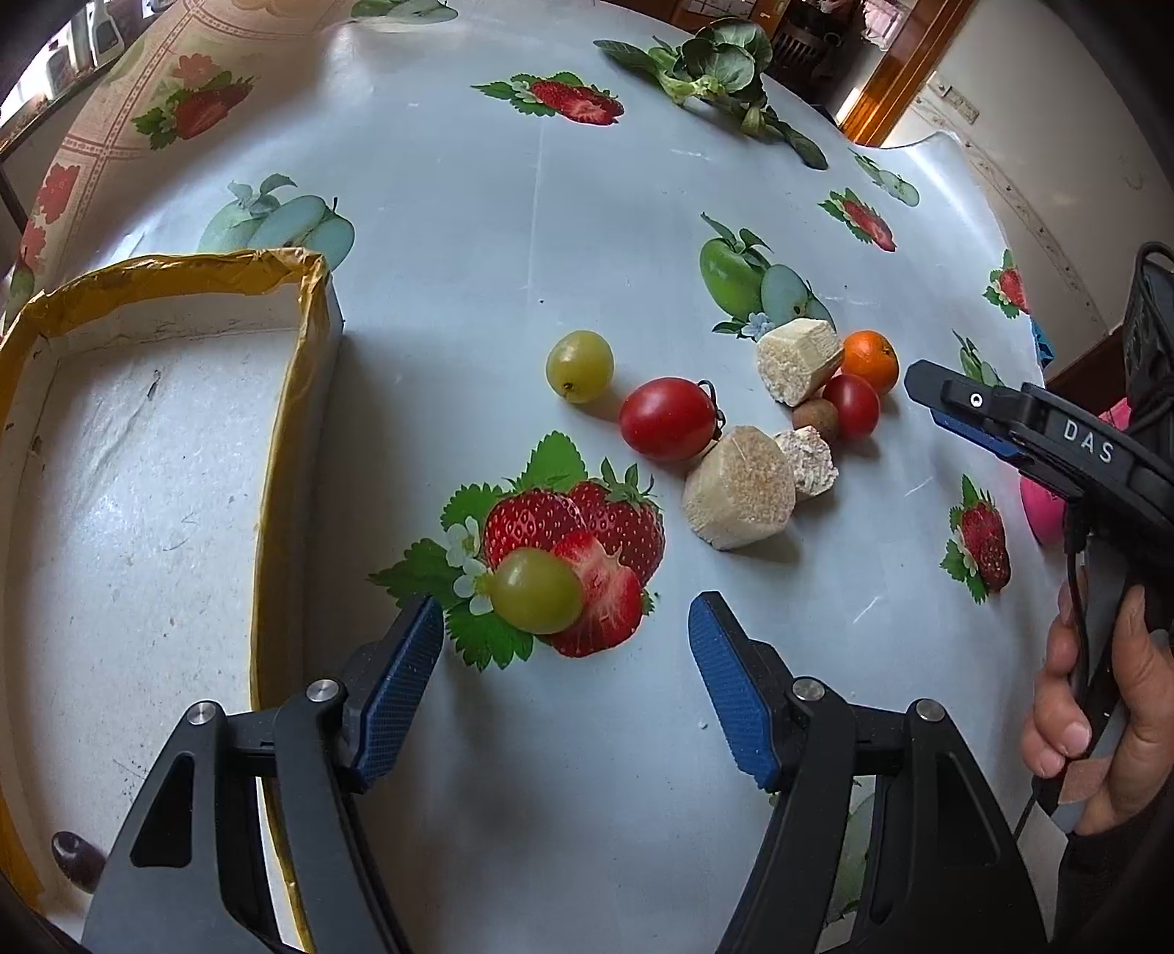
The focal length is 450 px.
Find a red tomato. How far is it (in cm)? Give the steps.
Location: (668, 419)
Endpoints: (623, 436), (717, 404)
Size in pixels = sqrt((717 - 623)**2 + (436 - 404)**2) = 99 px
Actual size ~ 3.4 cm
Distance = focal length * actual size / size in pixels = 450 * 3.4 / 99 = 15.5 cm
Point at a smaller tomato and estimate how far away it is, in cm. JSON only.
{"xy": [852, 406], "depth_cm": 17.1}
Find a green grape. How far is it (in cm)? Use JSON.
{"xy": [536, 591], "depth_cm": 12.0}
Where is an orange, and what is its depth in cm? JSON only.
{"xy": [870, 360], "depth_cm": 18.4}
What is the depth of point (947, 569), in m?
0.170
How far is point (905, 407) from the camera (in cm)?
20.8
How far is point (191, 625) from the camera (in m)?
0.105
